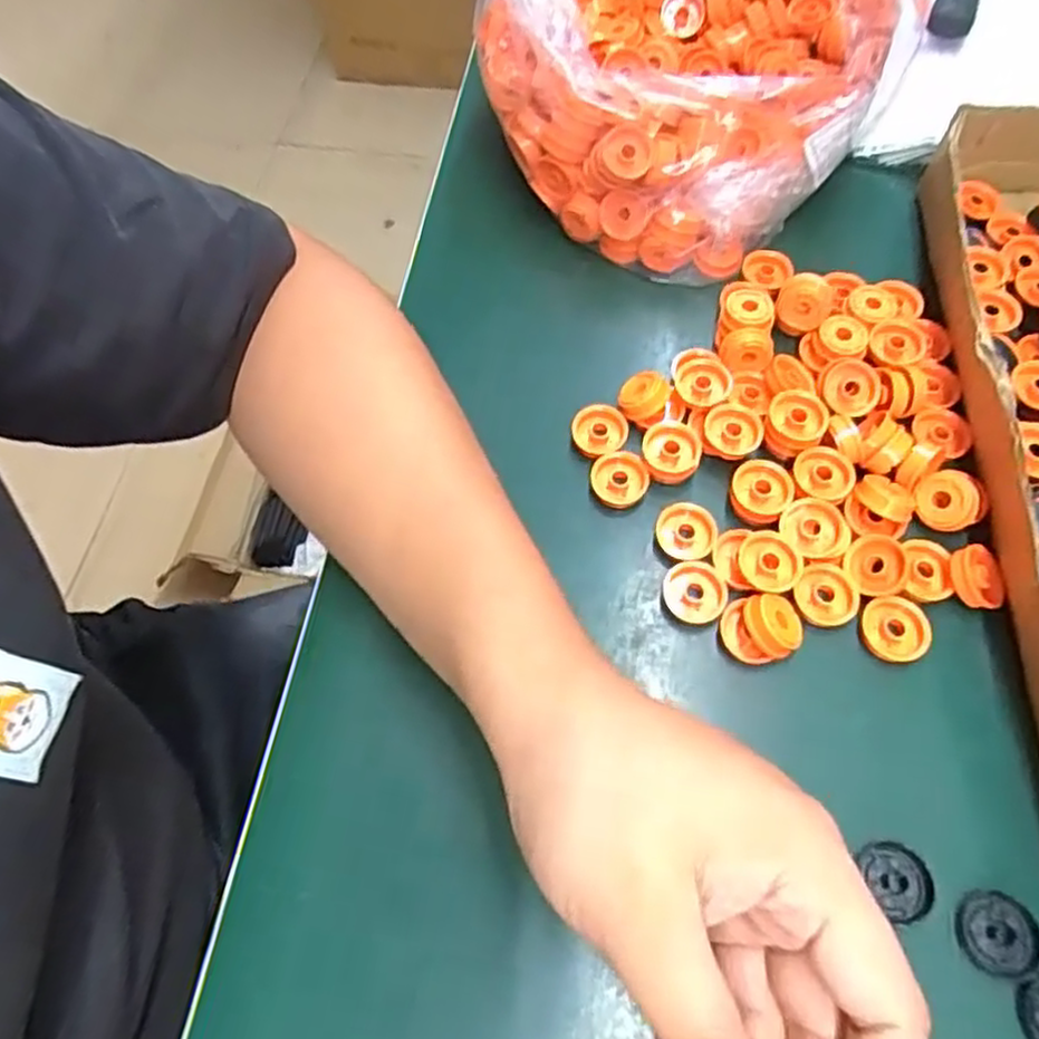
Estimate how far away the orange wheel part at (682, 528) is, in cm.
34.3
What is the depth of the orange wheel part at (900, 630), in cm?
31.9
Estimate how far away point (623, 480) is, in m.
0.352
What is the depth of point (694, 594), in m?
0.324
